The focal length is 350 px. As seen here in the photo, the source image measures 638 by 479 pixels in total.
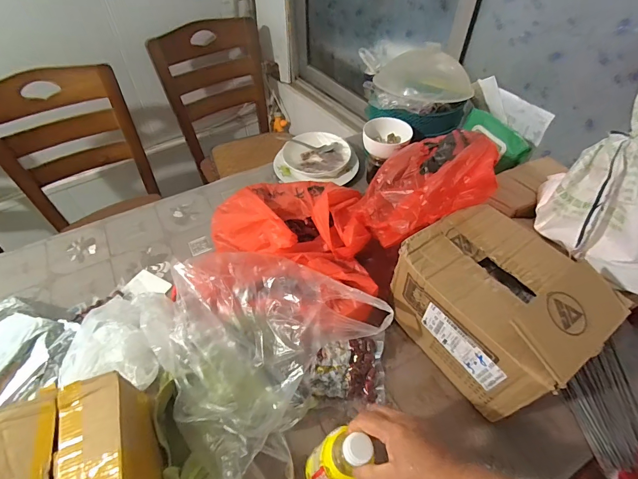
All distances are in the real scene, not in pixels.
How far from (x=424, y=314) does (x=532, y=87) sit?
2.020ft

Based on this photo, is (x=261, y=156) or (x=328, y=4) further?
(x=261, y=156)

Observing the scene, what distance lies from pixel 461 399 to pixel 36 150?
1.47 meters

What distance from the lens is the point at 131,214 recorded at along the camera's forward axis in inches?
32.51

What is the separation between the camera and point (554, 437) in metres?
0.54

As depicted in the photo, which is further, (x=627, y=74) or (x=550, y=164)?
(x=550, y=164)

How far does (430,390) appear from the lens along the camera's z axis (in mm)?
577

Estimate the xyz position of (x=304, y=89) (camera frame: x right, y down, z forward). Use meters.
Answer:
(-0.061, -0.649, 1.520)

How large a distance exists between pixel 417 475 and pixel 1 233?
159.2 cm

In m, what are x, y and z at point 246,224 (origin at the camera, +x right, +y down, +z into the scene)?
(-0.139, -0.028, 0.674)

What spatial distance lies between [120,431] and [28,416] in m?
0.11

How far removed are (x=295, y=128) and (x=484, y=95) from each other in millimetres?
931

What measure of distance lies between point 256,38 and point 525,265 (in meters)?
1.40

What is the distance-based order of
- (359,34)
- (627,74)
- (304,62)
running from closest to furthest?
(627,74)
(359,34)
(304,62)

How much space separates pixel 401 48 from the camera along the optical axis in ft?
3.53

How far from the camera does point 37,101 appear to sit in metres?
1.09

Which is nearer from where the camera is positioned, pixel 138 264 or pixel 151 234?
pixel 138 264

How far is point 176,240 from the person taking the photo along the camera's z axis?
0.78 metres

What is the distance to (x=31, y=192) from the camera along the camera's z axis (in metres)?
1.18

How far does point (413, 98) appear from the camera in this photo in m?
0.79

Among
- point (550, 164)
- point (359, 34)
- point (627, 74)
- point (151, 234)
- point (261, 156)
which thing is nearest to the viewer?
point (627, 74)

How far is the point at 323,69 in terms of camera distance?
56.41 inches

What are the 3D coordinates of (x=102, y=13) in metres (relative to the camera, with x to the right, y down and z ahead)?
(-0.735, -0.770, 1.193)
